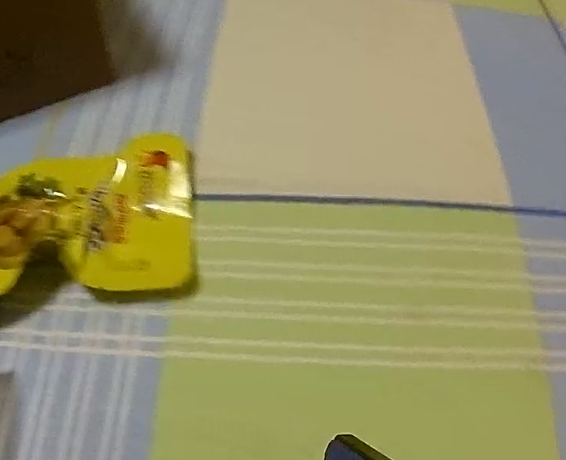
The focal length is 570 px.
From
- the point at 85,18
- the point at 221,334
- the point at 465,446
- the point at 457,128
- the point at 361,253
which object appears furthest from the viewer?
the point at 457,128

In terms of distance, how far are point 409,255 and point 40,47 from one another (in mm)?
190

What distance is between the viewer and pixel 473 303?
0.710 feet

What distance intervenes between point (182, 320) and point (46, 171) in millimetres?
94

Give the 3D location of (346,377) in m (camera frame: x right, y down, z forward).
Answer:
(0.023, 0.050, 0.196)

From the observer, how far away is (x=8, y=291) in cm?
21.0

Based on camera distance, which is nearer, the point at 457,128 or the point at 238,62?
the point at 457,128

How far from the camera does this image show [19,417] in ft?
0.586

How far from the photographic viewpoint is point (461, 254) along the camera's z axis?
0.230 meters

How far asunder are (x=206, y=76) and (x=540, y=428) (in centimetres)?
22.4

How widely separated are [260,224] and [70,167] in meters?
0.087

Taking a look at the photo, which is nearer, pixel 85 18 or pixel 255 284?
pixel 255 284

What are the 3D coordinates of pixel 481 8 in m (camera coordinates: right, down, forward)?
(0.135, -0.145, 0.346)

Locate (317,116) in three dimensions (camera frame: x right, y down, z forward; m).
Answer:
(0.017, -0.054, 0.274)

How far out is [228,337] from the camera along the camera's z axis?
20.3 cm

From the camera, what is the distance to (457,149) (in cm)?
26.6

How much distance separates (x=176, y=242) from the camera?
22.3 centimetres

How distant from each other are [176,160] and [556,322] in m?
0.170

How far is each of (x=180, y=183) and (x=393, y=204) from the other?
90 mm

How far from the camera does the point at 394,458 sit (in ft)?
0.586

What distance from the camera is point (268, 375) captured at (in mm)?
195

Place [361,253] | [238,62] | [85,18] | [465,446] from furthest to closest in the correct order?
[238,62] → [85,18] → [361,253] → [465,446]

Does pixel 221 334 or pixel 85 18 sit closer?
pixel 221 334
